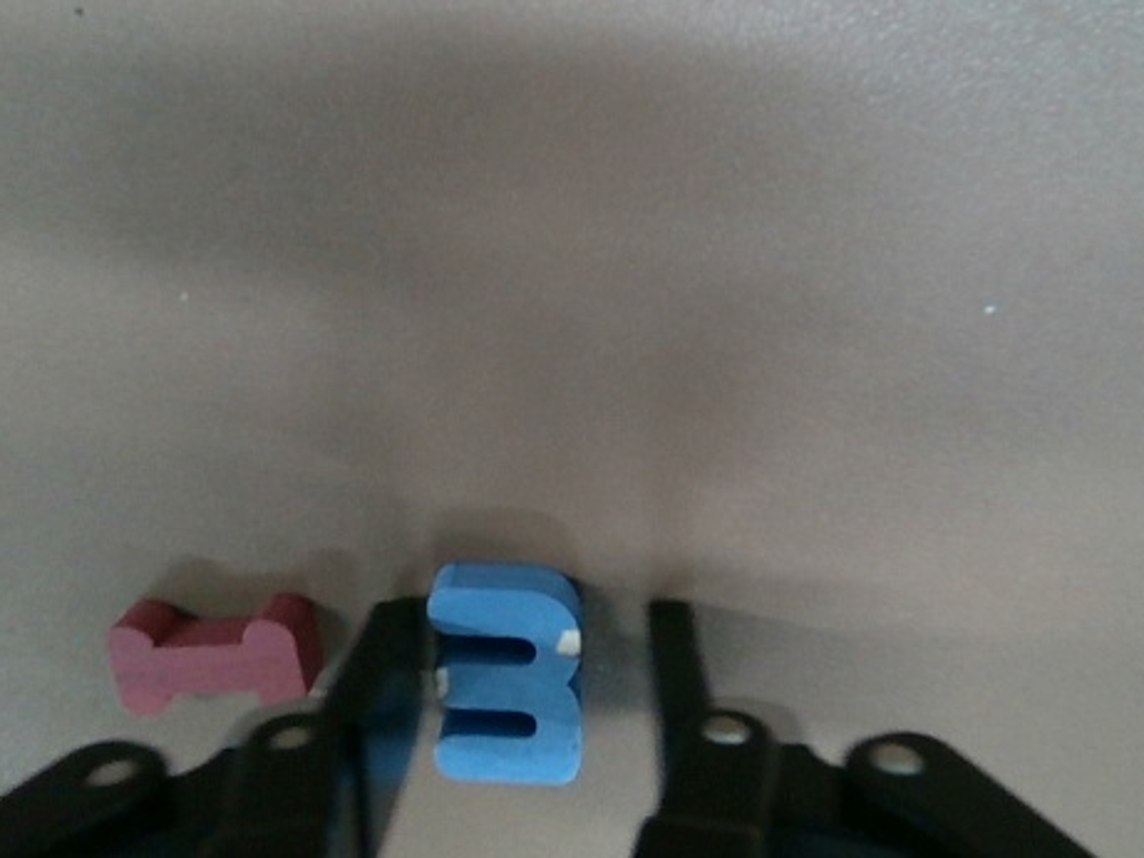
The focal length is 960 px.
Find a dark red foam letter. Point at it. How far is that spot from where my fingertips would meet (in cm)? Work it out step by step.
Where the fingertips would meet: pixel (527, 663), depth ≈ 16.4 cm
Dark red foam letter: pixel (214, 653), depth ≈ 15.1 cm
Ahead = object depth − fingertip depth = 15.1 − 16.4 = -1.3 cm
Right of the fingertips ≈ -4.9 cm
Down from the fingertips ≈ -0.6 cm
Straight-line distance = √(ahead² + right² + down²) = √((-1.3)² + (-4.9)² + (-0.6)²) = 5.1 cm
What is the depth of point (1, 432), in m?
0.15
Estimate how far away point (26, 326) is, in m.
0.14
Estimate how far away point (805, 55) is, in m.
0.13
